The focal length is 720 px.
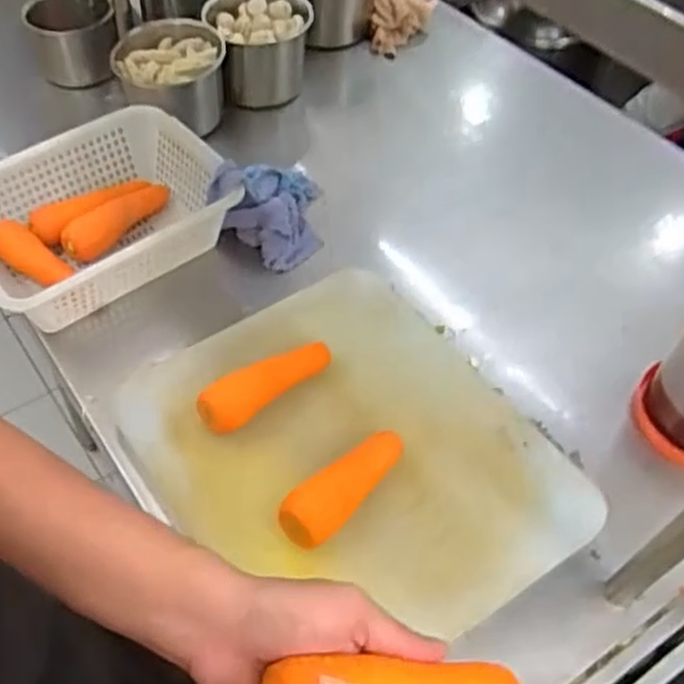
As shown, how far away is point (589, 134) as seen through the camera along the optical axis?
119.9 cm

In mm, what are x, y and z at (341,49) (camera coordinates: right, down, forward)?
(-8, -476, 1224)

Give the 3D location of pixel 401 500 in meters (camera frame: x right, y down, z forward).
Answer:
(0.055, 0.156, 0.695)

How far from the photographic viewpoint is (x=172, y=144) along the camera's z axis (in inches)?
35.94

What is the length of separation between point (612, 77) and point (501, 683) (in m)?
1.565

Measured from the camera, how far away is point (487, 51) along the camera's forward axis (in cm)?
122.6

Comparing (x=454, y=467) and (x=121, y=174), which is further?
(x=121, y=174)

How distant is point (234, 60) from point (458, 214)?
0.396 m

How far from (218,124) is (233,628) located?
906 mm

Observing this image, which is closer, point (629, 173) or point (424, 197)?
point (424, 197)

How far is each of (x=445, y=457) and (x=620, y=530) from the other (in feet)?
0.603

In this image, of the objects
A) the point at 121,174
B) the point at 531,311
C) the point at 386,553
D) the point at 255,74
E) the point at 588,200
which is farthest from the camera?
the point at 588,200

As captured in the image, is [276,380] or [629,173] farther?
[629,173]

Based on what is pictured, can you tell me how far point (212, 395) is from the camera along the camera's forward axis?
67.9 cm

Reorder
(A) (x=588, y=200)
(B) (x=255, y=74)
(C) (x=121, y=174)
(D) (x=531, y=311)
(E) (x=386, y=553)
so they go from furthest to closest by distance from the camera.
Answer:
(A) (x=588, y=200)
(B) (x=255, y=74)
(C) (x=121, y=174)
(D) (x=531, y=311)
(E) (x=386, y=553)

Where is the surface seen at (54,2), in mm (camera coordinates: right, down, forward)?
(-450, -523, 1107)

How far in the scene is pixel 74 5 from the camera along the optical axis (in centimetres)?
110.8

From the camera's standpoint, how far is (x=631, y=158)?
3.836ft

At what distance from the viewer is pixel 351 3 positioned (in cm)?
113.8

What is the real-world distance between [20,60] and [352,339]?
3.406 feet

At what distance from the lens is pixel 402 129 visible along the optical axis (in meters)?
1.243

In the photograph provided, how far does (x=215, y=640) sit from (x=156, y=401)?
43.1cm

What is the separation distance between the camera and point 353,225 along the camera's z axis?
93.7 centimetres
